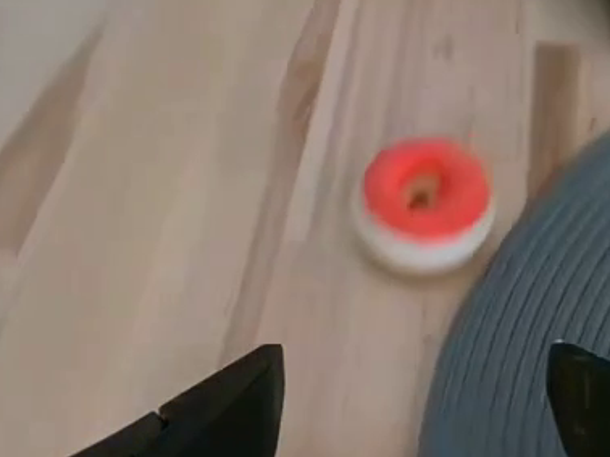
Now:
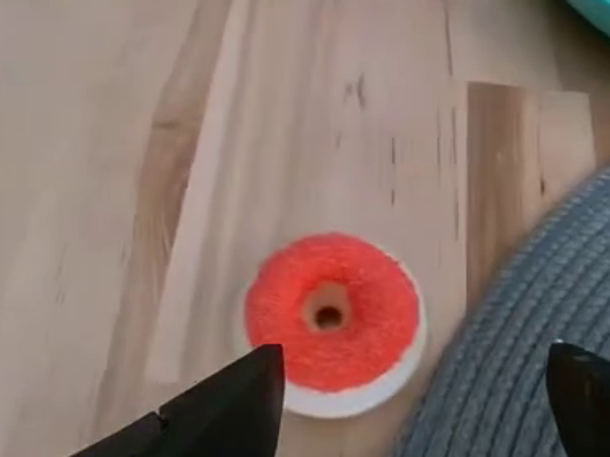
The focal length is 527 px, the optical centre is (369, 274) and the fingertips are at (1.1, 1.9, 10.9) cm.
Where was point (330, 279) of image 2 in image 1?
[424, 170]
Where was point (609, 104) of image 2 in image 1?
out of view
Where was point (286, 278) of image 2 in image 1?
[392, 166]
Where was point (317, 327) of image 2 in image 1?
[412, 202]
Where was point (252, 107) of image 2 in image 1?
[362, 57]
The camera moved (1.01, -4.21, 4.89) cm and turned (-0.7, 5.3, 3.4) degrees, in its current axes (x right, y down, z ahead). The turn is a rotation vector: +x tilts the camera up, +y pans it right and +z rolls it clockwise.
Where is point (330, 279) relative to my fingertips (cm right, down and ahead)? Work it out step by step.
In image 1: (424, 170)
Lens distortion: small
Corrected for the turn = (424, 170) rotated by (0.7, -5.3, -3.4) degrees = (369, 162)
Disparity in y = 162 - 279 = -117 px
Pixels from centre = 162 - 274 = -112 px
Depth = (focal length × move down - pixels from centre × move ahead) / disparity = (527 × (-4.21) - (-112) × 4.89) / (-117) = (-2218.67 - (-547.68)) / (-117) = -1670.99 / (-117) = 14.3 cm
Right of the camera = (x - centre x) × depth / focal length = (330 - 369) × 14.3 / 527 = -1.1 cm
Down from the camera = (y - centre y) × depth / focal length = (279 - 274) × 14.3 / 527 = 0.1 cm
Offset = (right, down, depth) - fingertips = (-1.1, 0.1, 14.3) - (1.1, 1.9, 10.9) = (-2.2, -1.8, 3.4) cm
If I closed now, would that point be between the fingertips? no
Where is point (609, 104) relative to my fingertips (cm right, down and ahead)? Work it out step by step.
In image 1: out of view, so can't triangulate
Depth by eye ≈ 19.4 cm
Right of the camera = (x - centre x) × depth / focal length = (609 - 369) × 19.4 / 527 = 8.8 cm
Down from the camera = (y - centre y) × depth / focal length = (104 - 274) × 19.4 / 527 = -6.3 cm
Offset = (right, down, depth) - fingertips = (8.8, -6.3, 19.4) - (1.1, 1.9, 10.9) = (7.7, -8.2, 8.5) cm
If I closed now, would that point be between the fingertips? no
